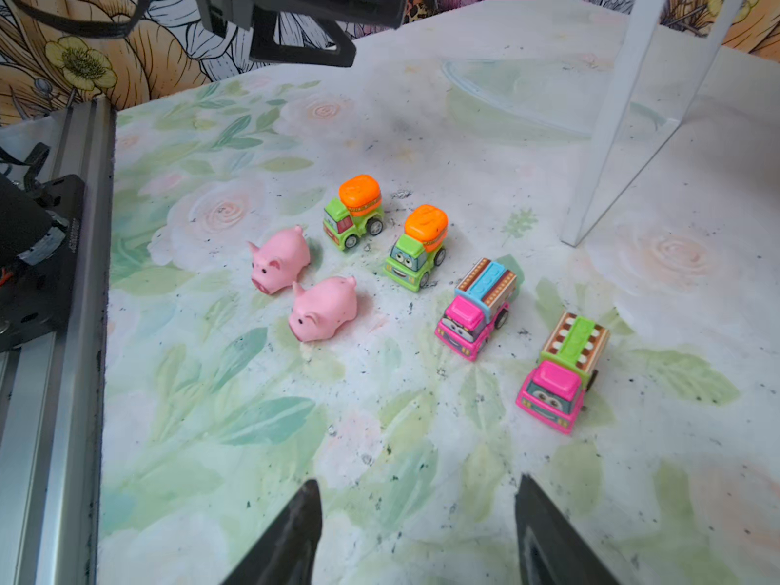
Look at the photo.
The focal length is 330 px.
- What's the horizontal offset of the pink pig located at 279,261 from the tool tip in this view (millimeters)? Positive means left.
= +92
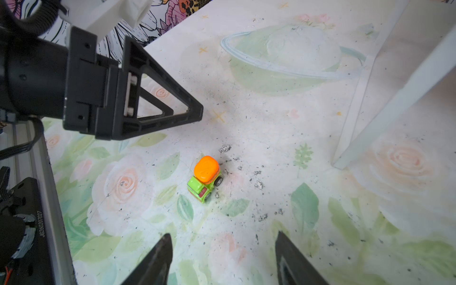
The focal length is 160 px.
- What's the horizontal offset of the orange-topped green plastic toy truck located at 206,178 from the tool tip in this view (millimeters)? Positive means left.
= +18
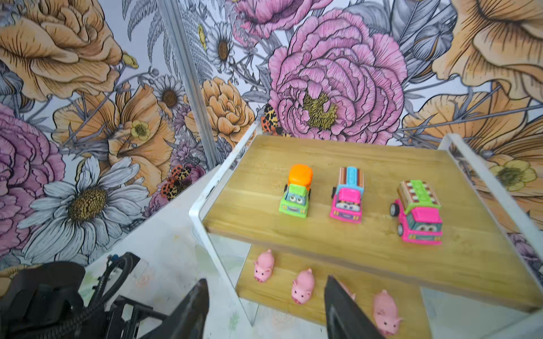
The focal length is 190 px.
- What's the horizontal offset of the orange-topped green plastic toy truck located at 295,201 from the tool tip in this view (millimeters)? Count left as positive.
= -32
